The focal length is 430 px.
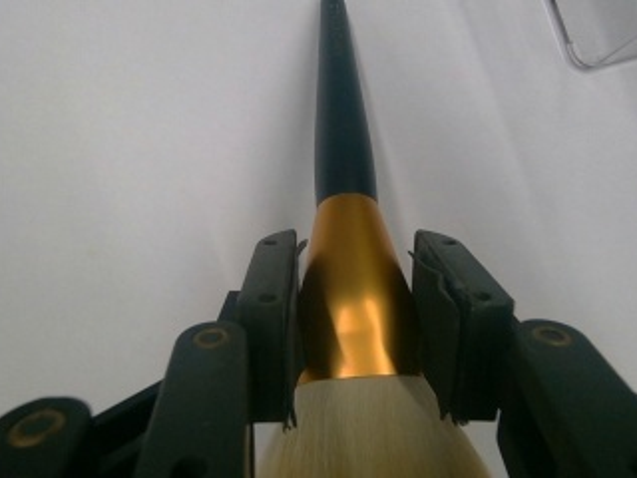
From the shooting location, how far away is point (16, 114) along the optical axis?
0.496 feet

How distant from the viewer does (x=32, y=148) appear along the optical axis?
0.494 ft

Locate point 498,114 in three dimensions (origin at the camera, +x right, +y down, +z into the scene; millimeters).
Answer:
(71, -49, 170)

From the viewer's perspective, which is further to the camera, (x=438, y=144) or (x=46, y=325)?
(x=438, y=144)

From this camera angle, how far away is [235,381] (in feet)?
0.19

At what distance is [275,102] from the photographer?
16.1 centimetres

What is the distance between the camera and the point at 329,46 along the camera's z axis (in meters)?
0.16

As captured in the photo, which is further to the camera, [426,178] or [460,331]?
[426,178]

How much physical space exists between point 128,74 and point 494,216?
146 mm

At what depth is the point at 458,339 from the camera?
0.07 m

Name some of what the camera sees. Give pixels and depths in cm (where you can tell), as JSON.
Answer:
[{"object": "makeup brush", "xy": [343, 180]}, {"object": "white table", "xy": [78, 150], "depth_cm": 15.2}]

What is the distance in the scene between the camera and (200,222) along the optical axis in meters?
0.15

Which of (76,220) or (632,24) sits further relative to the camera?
(632,24)

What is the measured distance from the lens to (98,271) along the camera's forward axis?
5.86 inches

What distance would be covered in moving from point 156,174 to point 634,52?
0.20 meters

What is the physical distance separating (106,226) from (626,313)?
198 mm

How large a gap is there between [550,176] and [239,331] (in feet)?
0.49

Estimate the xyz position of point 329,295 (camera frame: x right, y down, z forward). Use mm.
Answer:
(2, 12, 88)
